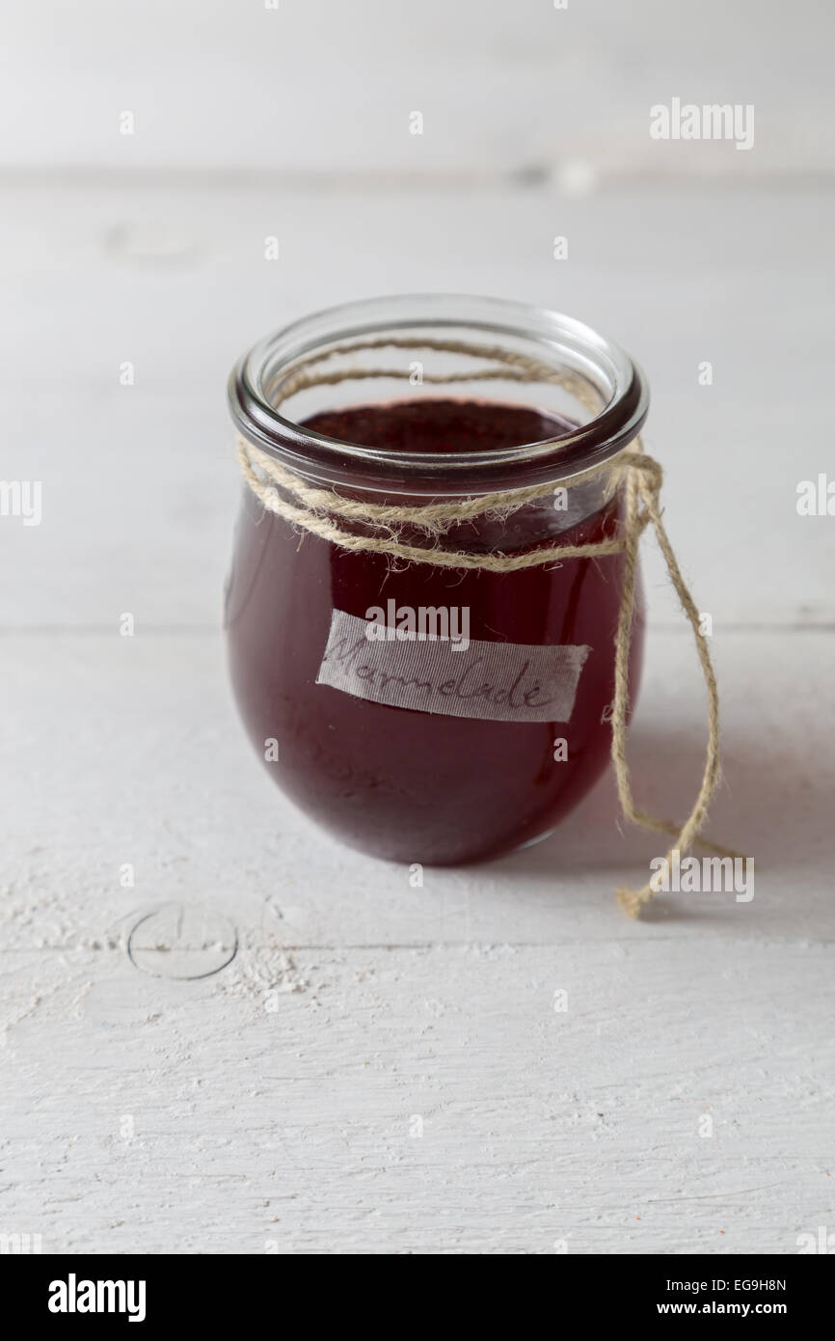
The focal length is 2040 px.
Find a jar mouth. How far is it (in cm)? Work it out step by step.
Pixel: (437, 334)
Edge pixels: (228, 387), (646, 391)
Size in the image = √((646 - 228)² + (391 - 387)²) = 418 px
Real size ≈ 7.2 cm
Distance = focal length · real size / size in the image = 2040 · 7.2 / 418 = 35.1 cm
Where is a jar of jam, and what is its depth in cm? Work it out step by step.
Pixel: (463, 621)
Edge pixels: (426, 862), (439, 299)
Size in the image = √((439 - 426)² + (862 - 299)²) = 563 px
Real size ≈ 9.1 cm
Distance = focal length · real size / size in the image = 2040 · 9.1 / 563 = 33.0 cm
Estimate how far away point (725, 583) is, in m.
0.449
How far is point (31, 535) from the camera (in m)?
0.465
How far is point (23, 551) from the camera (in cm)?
45.8
